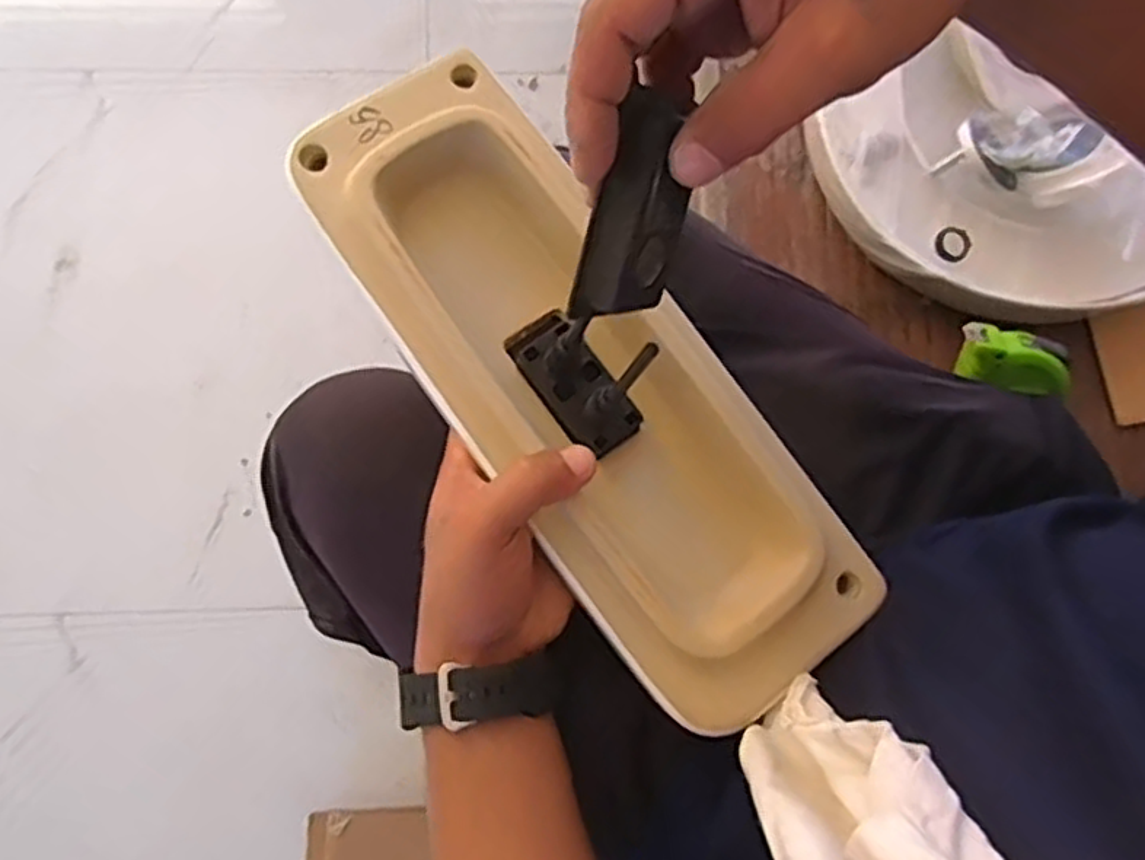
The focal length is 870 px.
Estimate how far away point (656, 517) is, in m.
0.385
